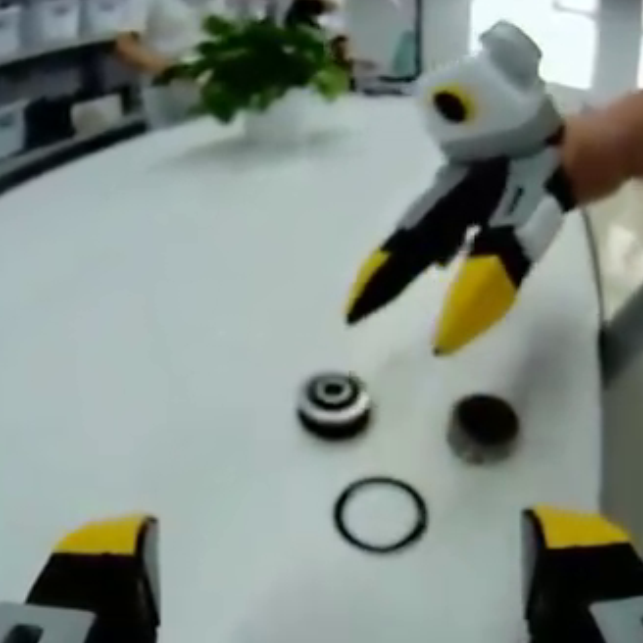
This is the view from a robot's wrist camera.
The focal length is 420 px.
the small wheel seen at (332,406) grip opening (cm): 4.1
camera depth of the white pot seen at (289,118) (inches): 30.5
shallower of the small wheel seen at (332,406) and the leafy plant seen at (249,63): small wheel
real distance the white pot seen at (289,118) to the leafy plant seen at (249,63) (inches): 5.7
